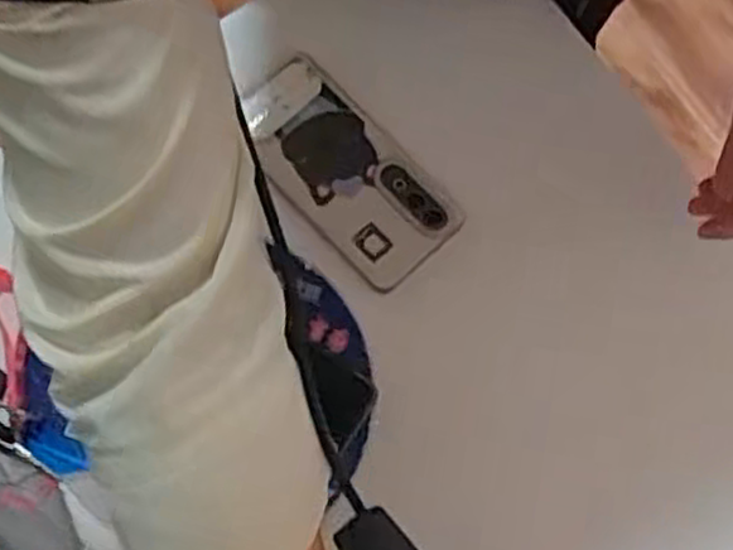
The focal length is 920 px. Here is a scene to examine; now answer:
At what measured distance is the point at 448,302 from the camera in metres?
0.725

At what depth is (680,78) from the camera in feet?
1.986

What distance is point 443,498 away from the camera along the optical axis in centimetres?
68.7

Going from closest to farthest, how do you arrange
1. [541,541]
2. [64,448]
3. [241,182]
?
1. [241,182]
2. [64,448]
3. [541,541]

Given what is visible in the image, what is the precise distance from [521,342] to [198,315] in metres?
0.436

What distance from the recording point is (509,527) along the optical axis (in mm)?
673

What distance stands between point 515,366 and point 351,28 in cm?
29.4

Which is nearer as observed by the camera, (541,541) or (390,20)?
(541,541)

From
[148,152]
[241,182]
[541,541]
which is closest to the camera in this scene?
[148,152]

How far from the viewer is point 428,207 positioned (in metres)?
0.586

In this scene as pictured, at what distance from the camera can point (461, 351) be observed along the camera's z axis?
2.363 feet

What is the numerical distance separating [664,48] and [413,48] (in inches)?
8.20

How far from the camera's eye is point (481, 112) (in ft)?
2.419

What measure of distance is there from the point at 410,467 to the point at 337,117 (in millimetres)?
271

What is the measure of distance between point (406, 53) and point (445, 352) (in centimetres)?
24.0

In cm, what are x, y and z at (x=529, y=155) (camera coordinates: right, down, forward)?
(12.9, -9.5, 73.2)

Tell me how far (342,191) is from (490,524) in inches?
10.78

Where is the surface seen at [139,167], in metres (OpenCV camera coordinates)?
(-0.073, -0.035, 0.297)

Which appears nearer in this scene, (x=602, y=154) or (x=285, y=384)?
(x=285, y=384)

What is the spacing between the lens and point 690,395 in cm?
66.3

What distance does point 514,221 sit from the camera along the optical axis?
731 millimetres

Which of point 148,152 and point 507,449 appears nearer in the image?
point 148,152

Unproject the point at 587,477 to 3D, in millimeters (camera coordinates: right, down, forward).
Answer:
(161, 148, 673)
